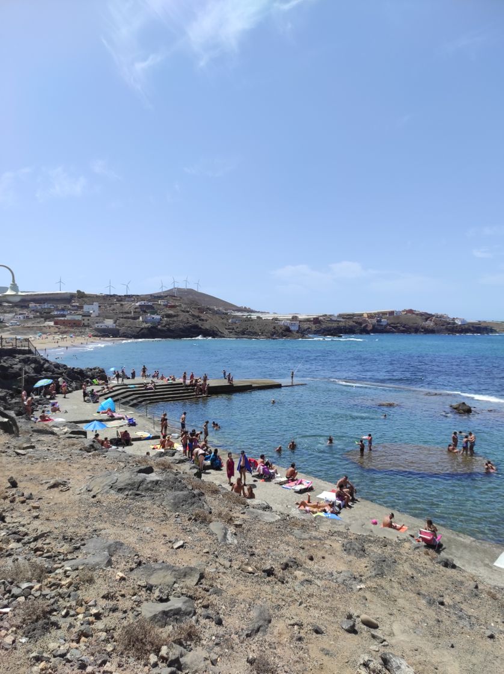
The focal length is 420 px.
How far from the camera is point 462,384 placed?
53.4m

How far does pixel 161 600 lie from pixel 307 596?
2756 mm

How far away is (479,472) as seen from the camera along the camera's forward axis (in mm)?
20141

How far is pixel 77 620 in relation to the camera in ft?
19.1

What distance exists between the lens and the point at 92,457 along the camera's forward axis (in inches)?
588

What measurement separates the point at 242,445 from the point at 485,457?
1309 cm

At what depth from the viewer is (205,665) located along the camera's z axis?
17.9 feet

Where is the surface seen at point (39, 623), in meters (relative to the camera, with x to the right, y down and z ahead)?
(-2.78, 3.74, 5.55)

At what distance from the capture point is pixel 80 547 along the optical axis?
7820 millimetres

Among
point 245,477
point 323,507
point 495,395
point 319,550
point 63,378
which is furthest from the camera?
point 495,395

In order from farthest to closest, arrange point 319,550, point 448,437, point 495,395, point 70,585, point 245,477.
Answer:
point 495,395 → point 448,437 → point 245,477 → point 319,550 → point 70,585

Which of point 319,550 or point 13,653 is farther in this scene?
point 319,550

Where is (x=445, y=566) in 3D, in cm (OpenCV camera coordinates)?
(494, 584, 1080)

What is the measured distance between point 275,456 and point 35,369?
24.7 m

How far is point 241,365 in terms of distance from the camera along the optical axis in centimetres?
7094

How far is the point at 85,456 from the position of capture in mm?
14914

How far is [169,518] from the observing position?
9828mm

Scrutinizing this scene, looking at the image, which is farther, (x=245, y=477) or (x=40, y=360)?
(x=40, y=360)

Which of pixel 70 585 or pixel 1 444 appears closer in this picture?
pixel 70 585

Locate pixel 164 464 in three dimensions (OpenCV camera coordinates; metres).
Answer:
(-3.18, 4.62, 15.41)

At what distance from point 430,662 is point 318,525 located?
6132mm

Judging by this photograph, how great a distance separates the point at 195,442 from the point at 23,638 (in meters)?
14.7

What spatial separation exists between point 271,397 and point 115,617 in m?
34.3
